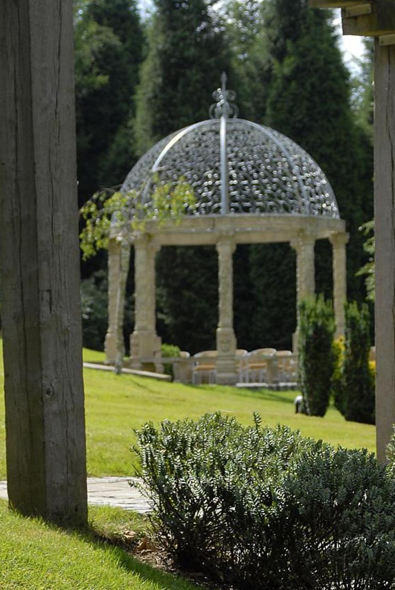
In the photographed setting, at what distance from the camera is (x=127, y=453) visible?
8.11 meters

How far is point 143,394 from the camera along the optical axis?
1439cm

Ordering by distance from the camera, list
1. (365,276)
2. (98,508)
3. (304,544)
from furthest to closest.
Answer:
1. (365,276)
2. (98,508)
3. (304,544)

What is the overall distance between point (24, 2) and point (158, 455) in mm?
2125

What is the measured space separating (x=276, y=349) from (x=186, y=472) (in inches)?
921

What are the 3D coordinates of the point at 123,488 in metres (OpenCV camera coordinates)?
(-0.47, 1.24, 6.69)

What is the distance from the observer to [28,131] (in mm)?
4666

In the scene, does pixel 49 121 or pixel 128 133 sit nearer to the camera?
pixel 49 121

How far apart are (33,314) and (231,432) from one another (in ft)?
3.91

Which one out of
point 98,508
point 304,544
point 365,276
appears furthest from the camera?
point 365,276

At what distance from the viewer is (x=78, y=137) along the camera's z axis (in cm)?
3070

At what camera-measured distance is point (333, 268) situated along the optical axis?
74.3ft

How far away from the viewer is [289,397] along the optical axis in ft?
63.2

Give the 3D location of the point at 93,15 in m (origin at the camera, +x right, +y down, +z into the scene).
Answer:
(-3.33, -8.91, 33.82)

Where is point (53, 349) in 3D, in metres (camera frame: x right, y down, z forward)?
(-0.64, 0.24, 4.67)

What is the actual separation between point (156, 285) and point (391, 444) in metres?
23.1

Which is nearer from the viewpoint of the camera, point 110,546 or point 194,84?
point 110,546

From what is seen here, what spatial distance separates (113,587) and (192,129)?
1788 centimetres

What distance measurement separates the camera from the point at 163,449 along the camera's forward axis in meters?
4.94

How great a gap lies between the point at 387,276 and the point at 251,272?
21.7 m

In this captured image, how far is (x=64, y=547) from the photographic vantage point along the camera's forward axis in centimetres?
426

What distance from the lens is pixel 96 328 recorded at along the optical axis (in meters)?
27.0
